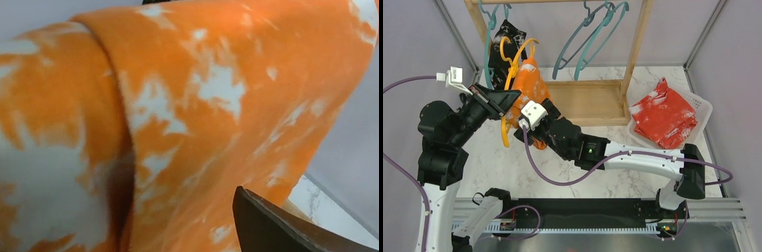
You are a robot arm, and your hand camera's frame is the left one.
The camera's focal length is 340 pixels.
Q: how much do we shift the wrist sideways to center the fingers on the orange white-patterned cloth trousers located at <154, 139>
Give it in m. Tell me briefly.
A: Around 0.005 m to the right.
